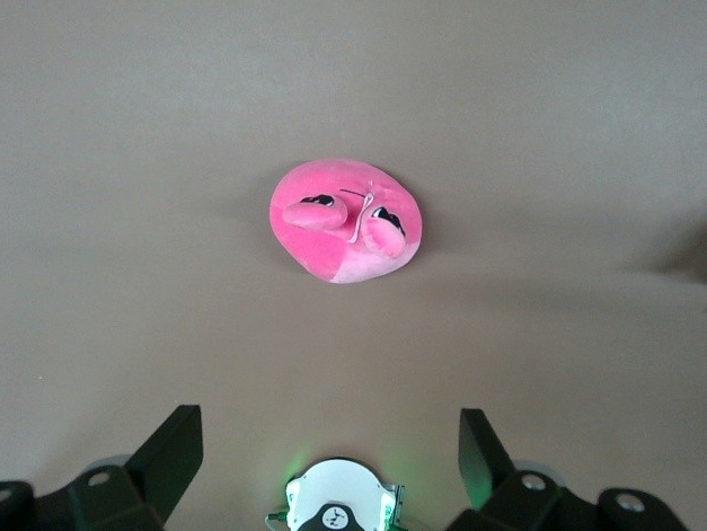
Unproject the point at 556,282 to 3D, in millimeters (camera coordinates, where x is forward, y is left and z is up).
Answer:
(600, -281, -23)

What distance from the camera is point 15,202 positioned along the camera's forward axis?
0.65 m

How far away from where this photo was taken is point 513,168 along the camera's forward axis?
1.856 ft

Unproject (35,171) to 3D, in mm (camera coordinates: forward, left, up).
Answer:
(632, 459, 135)

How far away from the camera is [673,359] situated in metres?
0.61

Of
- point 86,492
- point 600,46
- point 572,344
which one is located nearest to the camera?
point 86,492

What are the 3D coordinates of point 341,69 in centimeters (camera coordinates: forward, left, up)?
(55.4, 1.6, 24.8)

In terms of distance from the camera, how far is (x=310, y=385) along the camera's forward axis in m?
0.68

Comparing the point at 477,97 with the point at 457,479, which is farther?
the point at 457,479

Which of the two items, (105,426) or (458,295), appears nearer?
(458,295)

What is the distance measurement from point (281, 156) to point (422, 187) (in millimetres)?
194

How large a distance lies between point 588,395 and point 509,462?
0.62m

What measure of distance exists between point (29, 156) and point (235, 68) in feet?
1.08

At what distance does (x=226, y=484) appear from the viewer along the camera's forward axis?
75.3 centimetres

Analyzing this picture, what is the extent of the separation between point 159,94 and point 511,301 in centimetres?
55.8

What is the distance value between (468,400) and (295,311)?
0.30 meters

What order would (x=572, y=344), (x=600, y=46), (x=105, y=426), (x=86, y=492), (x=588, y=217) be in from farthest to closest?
1. (x=105, y=426)
2. (x=572, y=344)
3. (x=588, y=217)
4. (x=600, y=46)
5. (x=86, y=492)

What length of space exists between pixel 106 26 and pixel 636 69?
2.183ft

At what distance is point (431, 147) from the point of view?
1.868 ft

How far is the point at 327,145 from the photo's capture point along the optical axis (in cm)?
58.2

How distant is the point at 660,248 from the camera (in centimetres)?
57.3

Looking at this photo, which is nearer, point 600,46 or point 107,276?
point 600,46

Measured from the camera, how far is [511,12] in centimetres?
51.8
